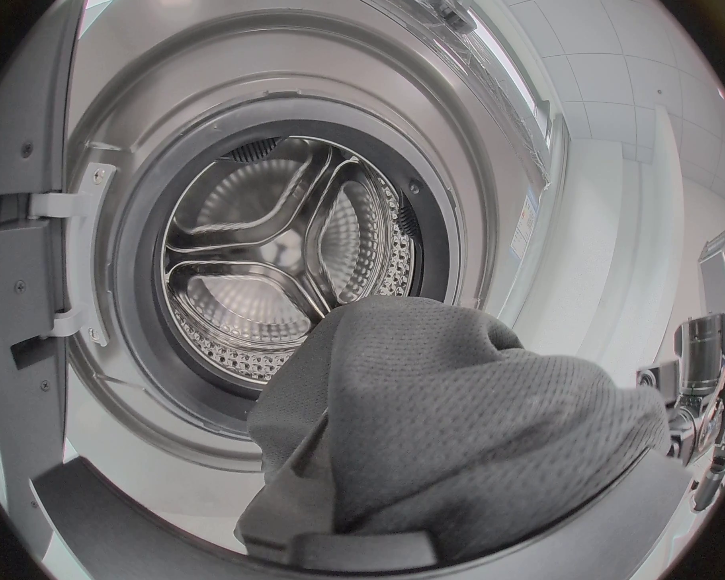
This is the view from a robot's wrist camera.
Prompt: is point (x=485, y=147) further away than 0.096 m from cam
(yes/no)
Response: yes

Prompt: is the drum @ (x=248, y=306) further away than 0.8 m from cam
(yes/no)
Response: no

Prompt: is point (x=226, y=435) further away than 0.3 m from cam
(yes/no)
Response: no

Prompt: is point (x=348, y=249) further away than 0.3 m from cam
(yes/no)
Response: yes

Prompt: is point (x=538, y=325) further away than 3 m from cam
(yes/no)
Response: no

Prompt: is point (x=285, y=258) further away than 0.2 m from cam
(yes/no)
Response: yes

